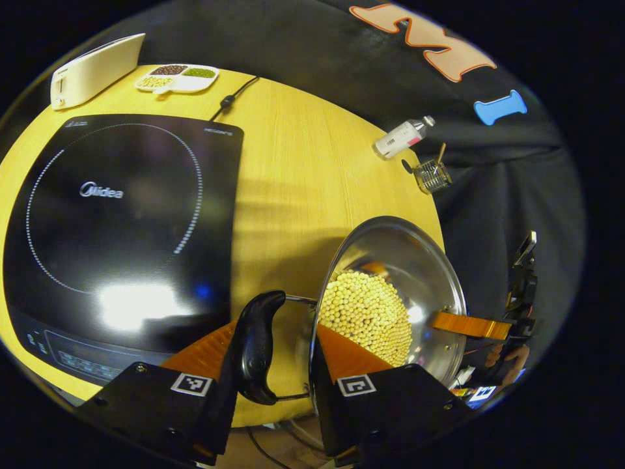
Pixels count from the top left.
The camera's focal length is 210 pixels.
Measured from the camera, the induction cooktop near column 119, row 228 is 11.9 cm away.
Measured from the camera, the spot at pixel column 340, row 305 is 19.9 cm away.
Measured from the camera, the spot at pixel column 283, row 373 is 19.2 cm away.
Measured from the camera, the spot at pixel column 191, row 243 is 15.6 cm away.
Measured from the camera, the black side handle near column 256, row 346 is 9.5 cm away.
Measured from the camera, the bean-filled steel pot near column 413, row 273 is 24.3 cm away.
